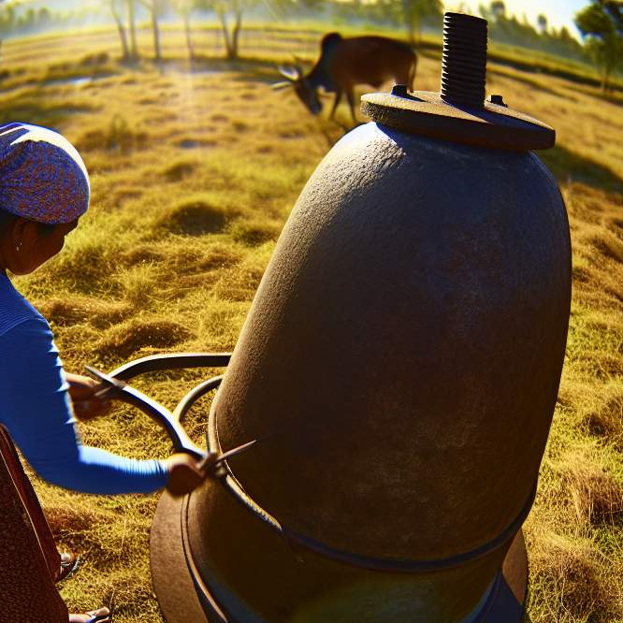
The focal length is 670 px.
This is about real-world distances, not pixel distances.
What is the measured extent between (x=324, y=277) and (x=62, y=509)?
6.41 ft

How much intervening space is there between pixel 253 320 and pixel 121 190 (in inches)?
208

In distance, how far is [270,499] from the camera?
1.94 m

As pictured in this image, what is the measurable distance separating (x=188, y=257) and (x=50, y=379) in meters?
4.06

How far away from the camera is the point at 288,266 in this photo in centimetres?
191

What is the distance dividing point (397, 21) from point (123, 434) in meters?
46.4

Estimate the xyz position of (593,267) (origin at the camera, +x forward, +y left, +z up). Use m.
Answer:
(6.17, -2.46, 0.38)

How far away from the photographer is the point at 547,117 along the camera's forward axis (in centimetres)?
1335

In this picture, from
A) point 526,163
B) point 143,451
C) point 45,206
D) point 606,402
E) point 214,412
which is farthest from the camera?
point 606,402

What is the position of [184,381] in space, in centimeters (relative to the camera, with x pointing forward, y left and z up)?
(390, 76, -42)

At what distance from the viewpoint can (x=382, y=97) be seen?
1.88 m

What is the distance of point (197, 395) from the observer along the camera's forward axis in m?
2.55

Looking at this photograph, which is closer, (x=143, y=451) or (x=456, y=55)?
(x=456, y=55)

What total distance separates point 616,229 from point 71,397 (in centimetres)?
677

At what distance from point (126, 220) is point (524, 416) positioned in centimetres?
487

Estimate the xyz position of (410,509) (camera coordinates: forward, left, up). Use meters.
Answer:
(1.83, -0.27, -0.55)

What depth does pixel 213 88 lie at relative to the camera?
14.8 meters

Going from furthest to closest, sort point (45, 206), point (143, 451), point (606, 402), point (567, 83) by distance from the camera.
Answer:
point (567, 83) > point (606, 402) > point (143, 451) > point (45, 206)

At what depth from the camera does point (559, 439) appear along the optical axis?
3.81 metres

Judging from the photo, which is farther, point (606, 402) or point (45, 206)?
point (606, 402)

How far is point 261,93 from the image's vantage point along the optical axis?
14.1m

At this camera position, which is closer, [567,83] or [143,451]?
[143,451]

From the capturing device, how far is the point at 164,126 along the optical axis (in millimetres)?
9958
